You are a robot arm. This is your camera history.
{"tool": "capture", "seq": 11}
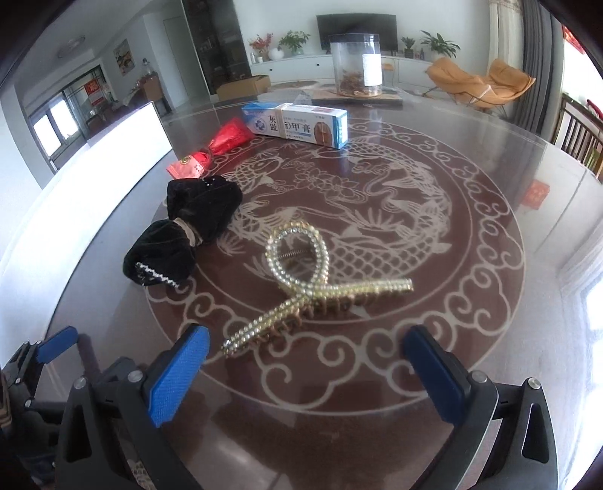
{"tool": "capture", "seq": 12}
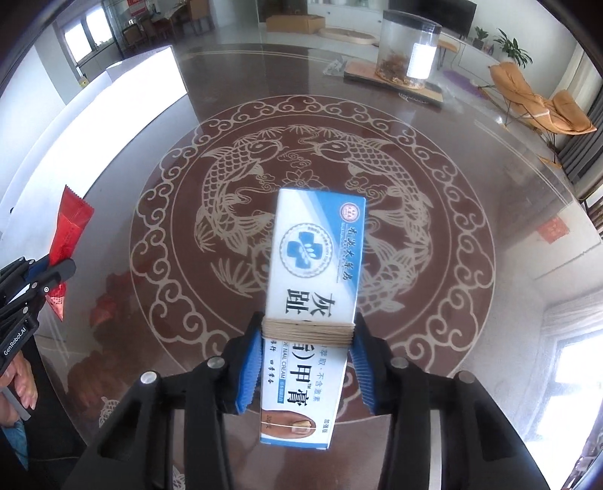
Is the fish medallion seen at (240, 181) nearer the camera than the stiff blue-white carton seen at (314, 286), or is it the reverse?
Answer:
The stiff blue-white carton
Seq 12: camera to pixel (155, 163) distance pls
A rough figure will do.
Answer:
About 9 in
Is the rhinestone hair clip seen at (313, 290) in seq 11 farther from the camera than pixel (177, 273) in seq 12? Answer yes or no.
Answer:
No
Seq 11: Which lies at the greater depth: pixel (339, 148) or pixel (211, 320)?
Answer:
Pixel (339, 148)
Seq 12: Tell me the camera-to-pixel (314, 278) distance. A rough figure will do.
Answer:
About 4 in
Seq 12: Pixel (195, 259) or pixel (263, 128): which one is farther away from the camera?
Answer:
Pixel (263, 128)
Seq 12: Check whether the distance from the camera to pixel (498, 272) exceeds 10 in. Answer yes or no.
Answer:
No
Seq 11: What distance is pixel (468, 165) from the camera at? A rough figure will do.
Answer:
About 8 in
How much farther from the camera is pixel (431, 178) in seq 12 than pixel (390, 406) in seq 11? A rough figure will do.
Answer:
4 in
